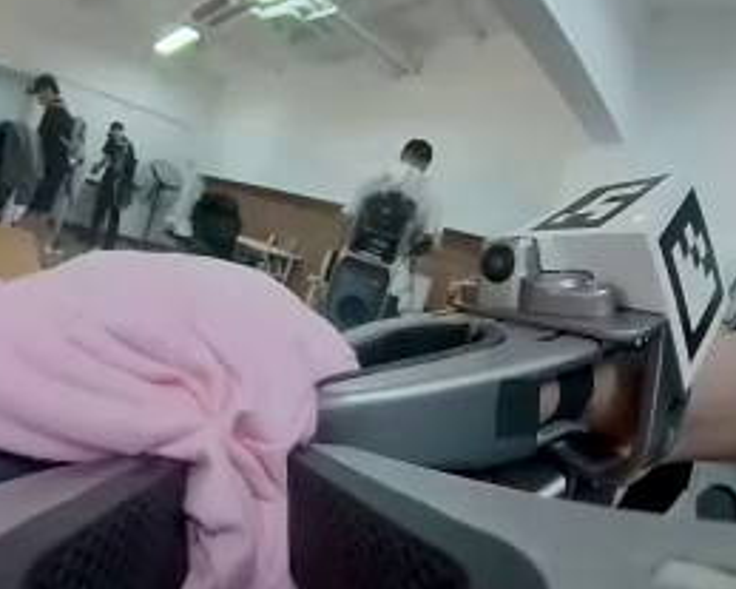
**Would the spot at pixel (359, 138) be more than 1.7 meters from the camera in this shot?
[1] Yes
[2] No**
1

